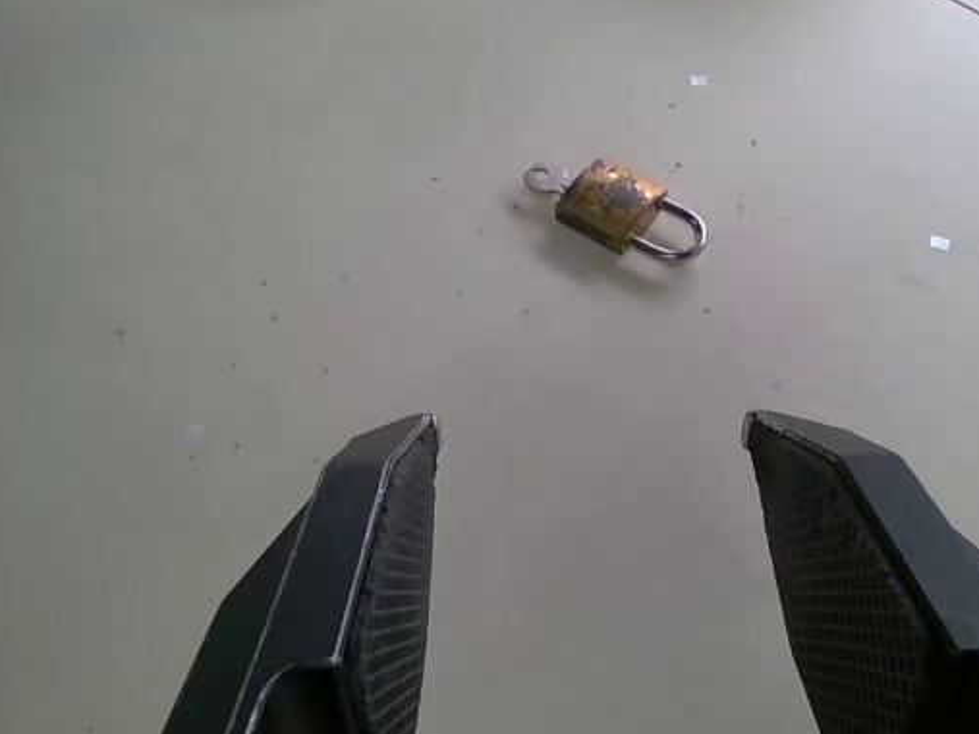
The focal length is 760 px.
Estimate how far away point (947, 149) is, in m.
0.248
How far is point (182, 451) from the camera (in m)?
0.188
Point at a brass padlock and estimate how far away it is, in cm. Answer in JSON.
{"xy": [611, 201], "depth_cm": 22.7}
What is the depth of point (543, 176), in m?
0.238
